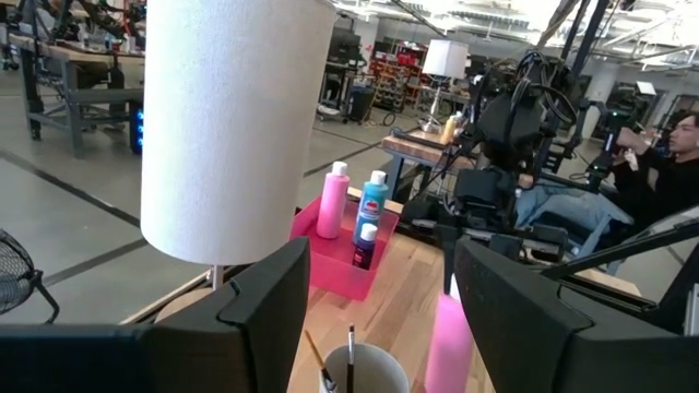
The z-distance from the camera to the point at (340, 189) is 27.6 in.
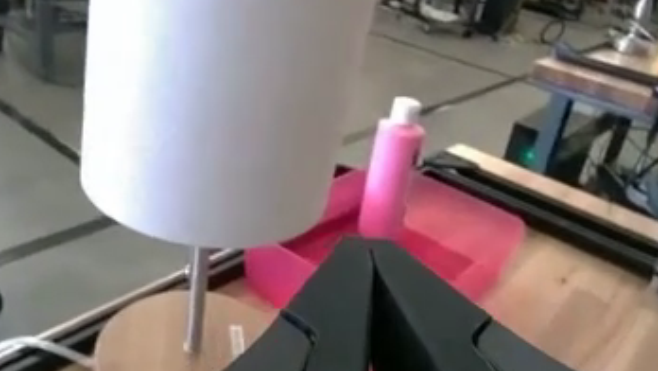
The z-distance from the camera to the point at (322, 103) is 12.7 in.
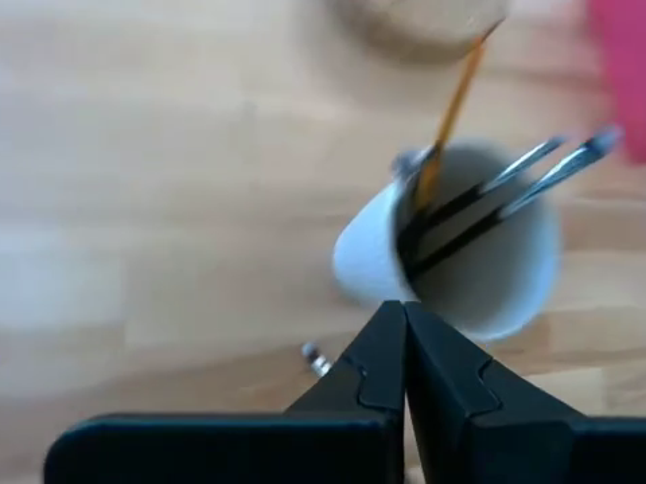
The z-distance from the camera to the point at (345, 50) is 11.1 in.
